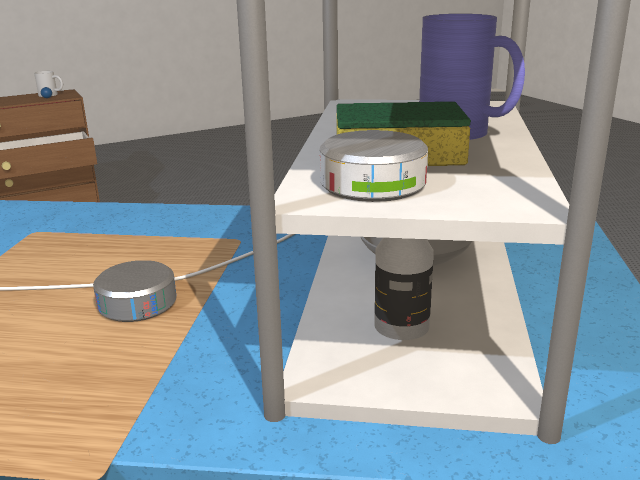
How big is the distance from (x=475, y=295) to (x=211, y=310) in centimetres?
28.3

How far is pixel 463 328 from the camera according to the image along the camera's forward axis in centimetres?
64.9

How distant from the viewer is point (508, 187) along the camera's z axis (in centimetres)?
52.6

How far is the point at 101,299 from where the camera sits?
696mm

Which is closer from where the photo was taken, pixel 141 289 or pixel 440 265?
pixel 141 289

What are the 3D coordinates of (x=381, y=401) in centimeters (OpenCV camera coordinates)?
(5.1, 13.3, 54.8)

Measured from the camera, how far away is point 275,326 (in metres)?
0.515

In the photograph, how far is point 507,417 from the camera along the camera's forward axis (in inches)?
20.74

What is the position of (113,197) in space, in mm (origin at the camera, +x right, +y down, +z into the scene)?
(-926, -191, 2989)

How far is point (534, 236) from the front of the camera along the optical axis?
1.516 feet

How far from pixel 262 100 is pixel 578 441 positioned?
1.168 feet

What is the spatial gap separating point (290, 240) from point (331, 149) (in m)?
0.388

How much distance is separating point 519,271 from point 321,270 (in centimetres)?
23.6

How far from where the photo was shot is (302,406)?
55.0 cm

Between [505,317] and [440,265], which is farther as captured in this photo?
[440,265]

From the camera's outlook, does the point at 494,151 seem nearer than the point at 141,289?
Yes

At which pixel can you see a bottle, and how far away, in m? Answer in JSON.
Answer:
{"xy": [403, 287], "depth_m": 0.609}

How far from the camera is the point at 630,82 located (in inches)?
157.26
